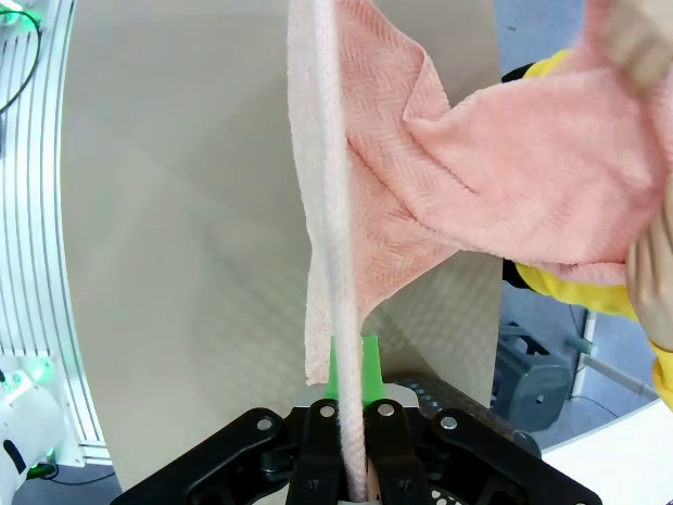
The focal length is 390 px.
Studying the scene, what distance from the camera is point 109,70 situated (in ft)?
1.320

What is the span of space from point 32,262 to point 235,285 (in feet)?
1.347

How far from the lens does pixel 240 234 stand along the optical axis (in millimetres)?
462

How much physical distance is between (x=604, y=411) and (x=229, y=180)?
2325mm

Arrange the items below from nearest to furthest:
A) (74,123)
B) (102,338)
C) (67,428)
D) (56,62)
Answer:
1. (74,123)
2. (102,338)
3. (56,62)
4. (67,428)

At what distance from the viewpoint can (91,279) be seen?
43.3cm

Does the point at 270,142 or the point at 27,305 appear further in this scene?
the point at 27,305

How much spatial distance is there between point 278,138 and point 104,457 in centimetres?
67.3

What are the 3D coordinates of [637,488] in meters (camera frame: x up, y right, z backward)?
(-0.664, 0.858, -0.726)

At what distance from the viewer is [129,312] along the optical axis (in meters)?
0.448

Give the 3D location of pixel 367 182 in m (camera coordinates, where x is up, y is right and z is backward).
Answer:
(0.075, 0.033, -0.418)

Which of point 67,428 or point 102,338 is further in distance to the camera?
point 67,428

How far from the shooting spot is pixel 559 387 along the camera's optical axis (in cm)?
120.2

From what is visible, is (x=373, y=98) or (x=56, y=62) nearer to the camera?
(x=373, y=98)

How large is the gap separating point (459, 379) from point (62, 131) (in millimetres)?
653

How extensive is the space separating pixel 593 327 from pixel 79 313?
81.03 inches

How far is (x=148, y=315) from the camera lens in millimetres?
453

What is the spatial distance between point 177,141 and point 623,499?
1319 mm

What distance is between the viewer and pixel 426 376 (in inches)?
20.57

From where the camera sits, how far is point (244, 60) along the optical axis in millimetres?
434

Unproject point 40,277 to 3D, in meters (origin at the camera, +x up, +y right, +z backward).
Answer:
(-0.040, -0.511, -0.543)

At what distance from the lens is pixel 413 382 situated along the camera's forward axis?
490 millimetres

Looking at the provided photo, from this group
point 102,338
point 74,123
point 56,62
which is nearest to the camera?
point 74,123
